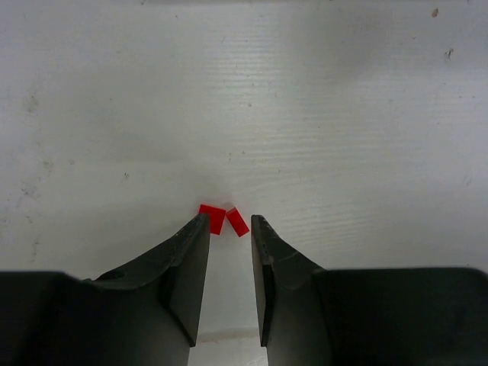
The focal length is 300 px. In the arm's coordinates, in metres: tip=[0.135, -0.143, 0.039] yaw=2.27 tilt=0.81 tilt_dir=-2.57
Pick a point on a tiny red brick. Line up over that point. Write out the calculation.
Tiny red brick: at (234, 217)
Where the gripper would land: (228, 209)
Error right in the image: about 0.003 m
Error up in the image: about -0.004 m
Image right, in the arm's axes = (cos(yaw), sin(yaw)) = (cos(2.27), sin(2.27)) = (-0.644, 0.765)
Image up, in the arm's axes = (-sin(yaw), cos(yaw)) = (-0.765, -0.644)
Move = error right * image right + error up * image up = 0.003 * (-0.644, 0.765) + (-0.004) * (-0.765, -0.644) = (0.001, 0.005) m
Goal = tip + move = (0.135, -0.143) + (0.001, 0.005) = (0.136, -0.138) m
Distance to move = sqrt(0.001^2 + 0.005^2) = 0.005 m
Lined up to begin with (within 0.02 m)? 0.005 < 0.02, so yes
